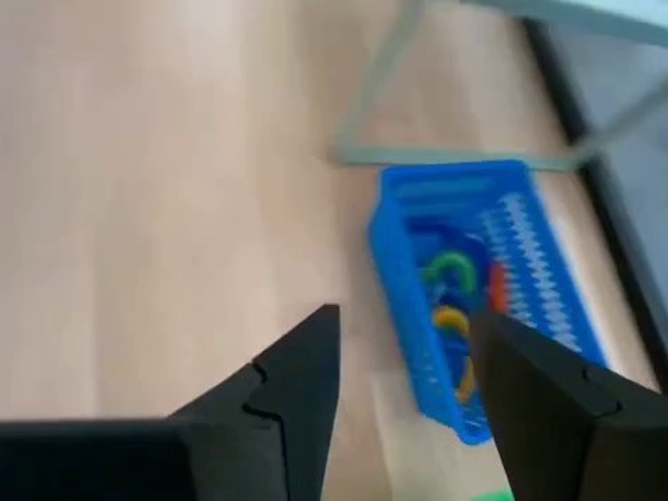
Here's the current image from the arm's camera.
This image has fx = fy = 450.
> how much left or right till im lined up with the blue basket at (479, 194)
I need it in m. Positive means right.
0.067
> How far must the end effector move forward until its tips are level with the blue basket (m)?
0.214
